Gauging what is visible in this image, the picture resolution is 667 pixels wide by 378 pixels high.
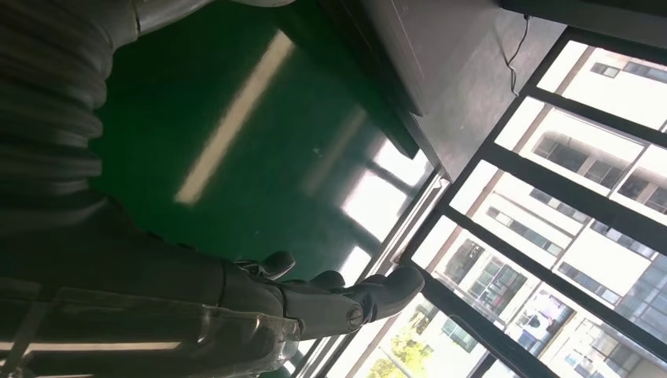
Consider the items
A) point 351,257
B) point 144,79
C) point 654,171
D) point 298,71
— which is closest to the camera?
point 144,79

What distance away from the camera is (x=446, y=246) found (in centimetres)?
217.0

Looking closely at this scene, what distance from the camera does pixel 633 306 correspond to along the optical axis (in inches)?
71.87

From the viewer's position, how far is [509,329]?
201.3 cm

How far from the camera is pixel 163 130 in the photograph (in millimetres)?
233

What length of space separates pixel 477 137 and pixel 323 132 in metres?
0.339

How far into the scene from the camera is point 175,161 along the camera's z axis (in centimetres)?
25.1

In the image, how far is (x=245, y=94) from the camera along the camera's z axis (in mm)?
266

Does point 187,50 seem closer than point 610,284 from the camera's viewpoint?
Yes

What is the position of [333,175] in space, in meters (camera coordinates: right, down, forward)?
(0.002, -0.022, 0.406)

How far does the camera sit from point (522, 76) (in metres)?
0.565

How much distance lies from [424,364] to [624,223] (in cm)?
140.4

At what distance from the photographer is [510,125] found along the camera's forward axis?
2109 millimetres

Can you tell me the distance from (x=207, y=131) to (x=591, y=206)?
2195 millimetres

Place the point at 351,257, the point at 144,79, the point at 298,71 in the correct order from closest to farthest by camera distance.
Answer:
the point at 144,79 < the point at 298,71 < the point at 351,257

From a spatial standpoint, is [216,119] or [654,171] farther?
[654,171]

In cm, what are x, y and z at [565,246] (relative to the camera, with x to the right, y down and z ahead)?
(134.6, 30.9, 193.8)

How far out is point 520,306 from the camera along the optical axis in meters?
2.001

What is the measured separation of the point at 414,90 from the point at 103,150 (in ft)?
0.819

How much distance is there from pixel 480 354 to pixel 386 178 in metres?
2.027

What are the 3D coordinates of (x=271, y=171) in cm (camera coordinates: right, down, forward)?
(-5.9, -2.1, 32.9)

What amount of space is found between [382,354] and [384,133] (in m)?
2.191

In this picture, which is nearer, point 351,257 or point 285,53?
point 285,53
